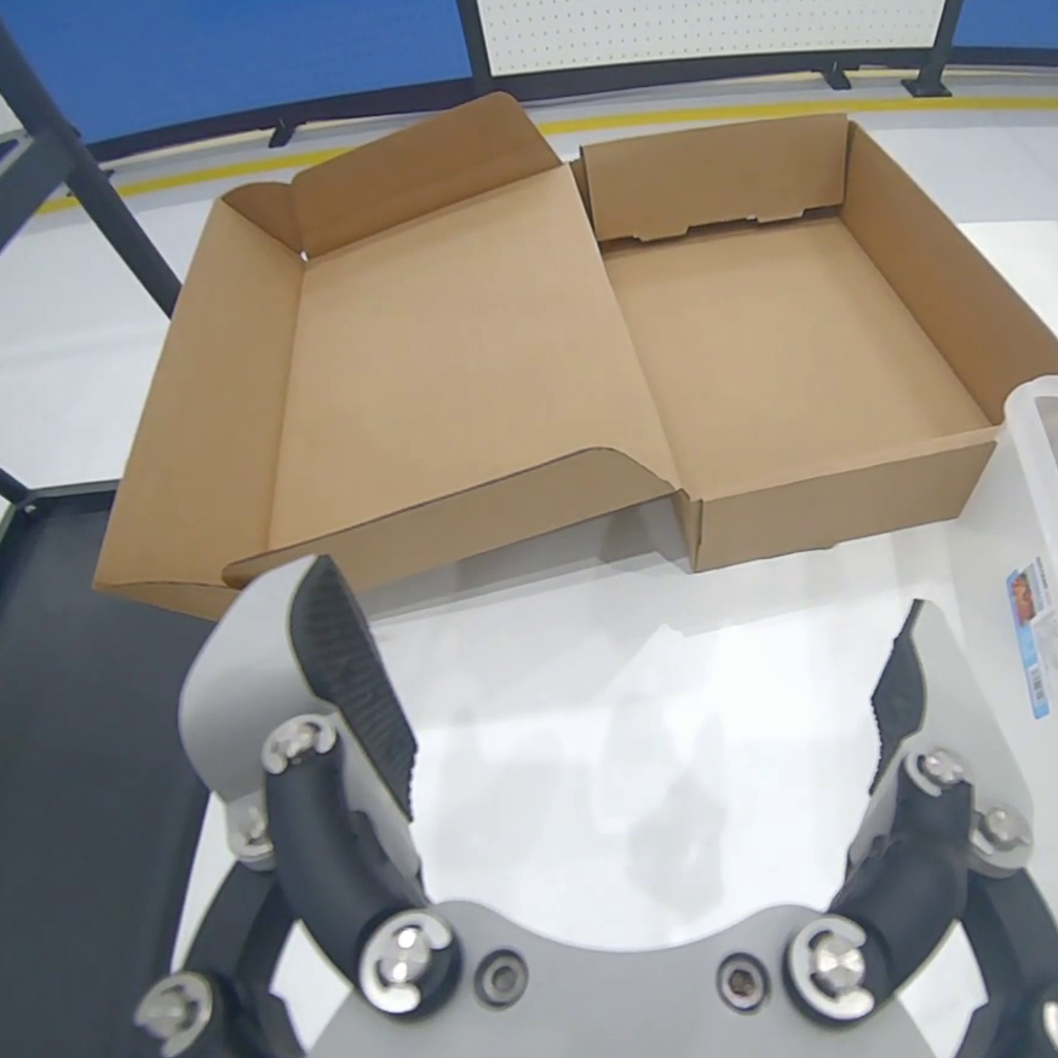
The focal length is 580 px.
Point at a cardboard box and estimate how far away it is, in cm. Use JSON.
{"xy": [440, 346], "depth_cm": 31.9}
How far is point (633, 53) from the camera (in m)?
1.44
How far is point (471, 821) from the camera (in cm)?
24.9
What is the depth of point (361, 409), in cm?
31.0
